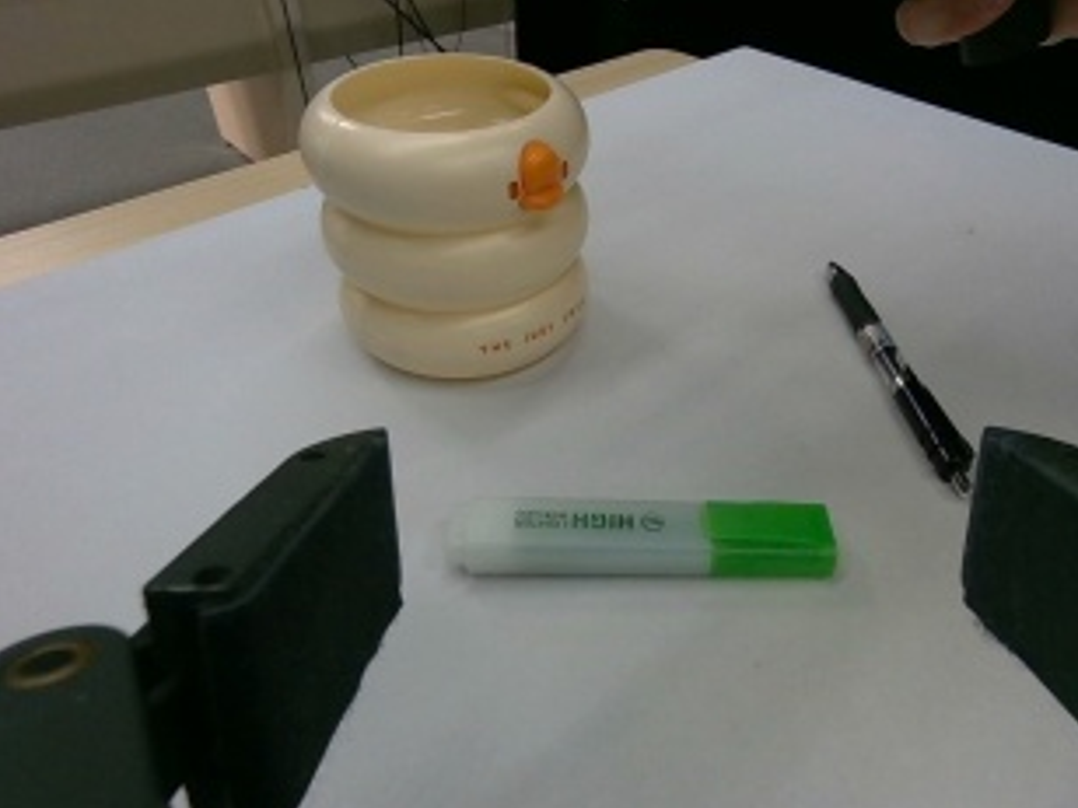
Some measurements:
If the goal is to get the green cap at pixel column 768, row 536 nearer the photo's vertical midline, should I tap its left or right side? right
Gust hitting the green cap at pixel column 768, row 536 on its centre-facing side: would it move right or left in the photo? right
